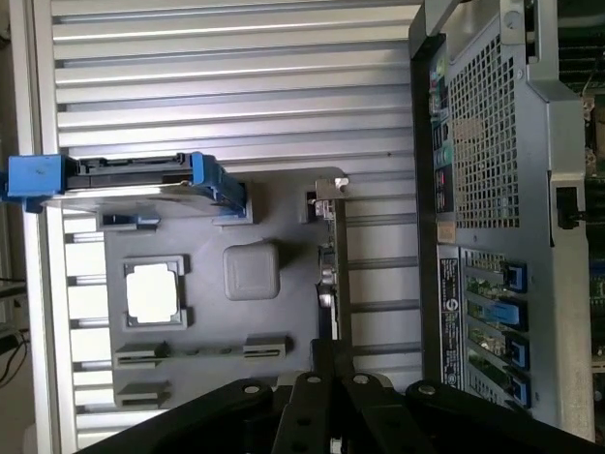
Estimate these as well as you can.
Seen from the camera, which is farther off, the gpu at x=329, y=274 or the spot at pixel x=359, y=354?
spot at pixel x=359, y=354
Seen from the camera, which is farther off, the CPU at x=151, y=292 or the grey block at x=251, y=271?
CPU
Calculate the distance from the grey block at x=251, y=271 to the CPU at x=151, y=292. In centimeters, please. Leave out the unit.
16.3
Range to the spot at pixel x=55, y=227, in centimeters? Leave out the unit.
34.6
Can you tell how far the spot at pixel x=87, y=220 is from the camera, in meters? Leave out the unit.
0.347
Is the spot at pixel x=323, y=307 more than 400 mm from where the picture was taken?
No
